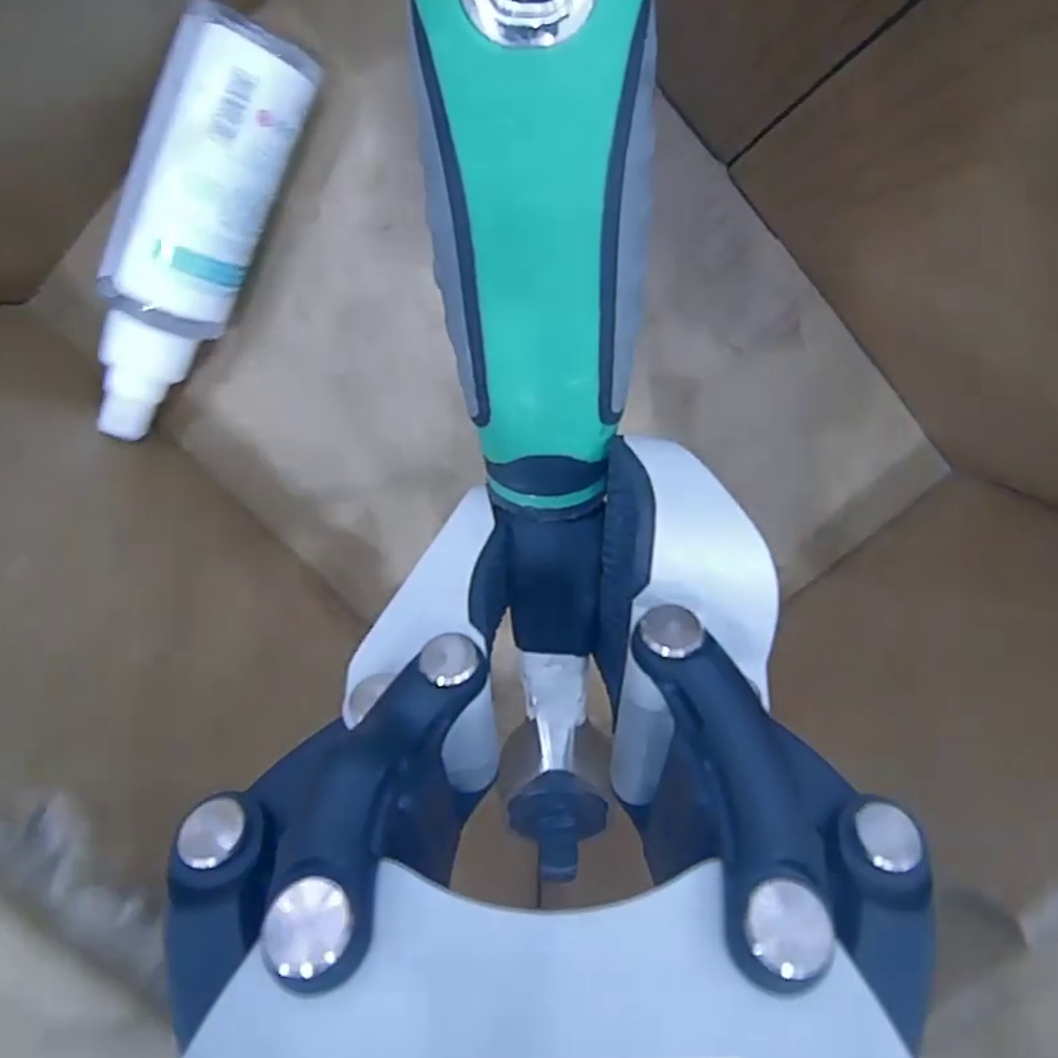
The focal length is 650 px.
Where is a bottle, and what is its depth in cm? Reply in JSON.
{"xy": [204, 181], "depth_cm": 19.8}
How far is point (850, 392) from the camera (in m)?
0.24
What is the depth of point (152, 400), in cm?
22.9
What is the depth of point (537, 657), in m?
0.12
